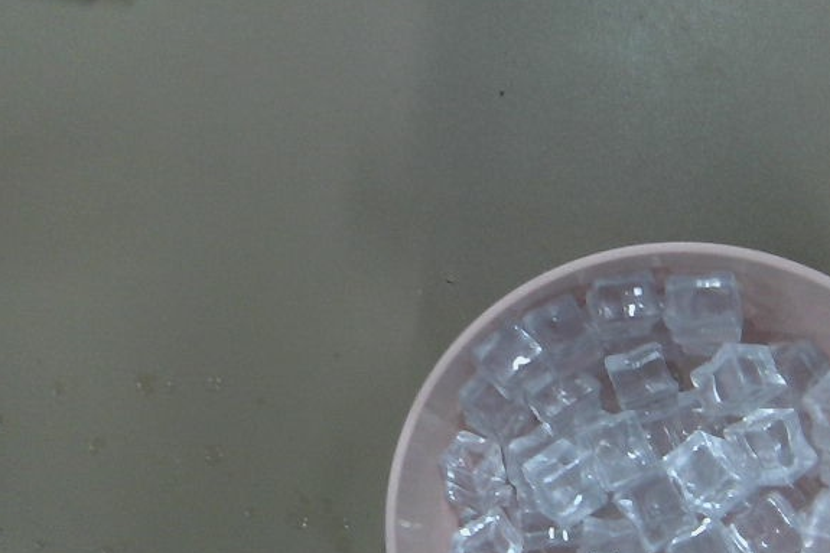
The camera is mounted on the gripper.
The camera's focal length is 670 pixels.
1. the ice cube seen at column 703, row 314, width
1.0 inches
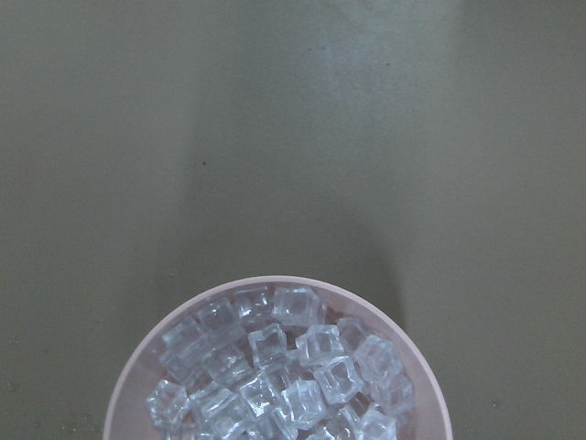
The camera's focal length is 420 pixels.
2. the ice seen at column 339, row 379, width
1.0 inches
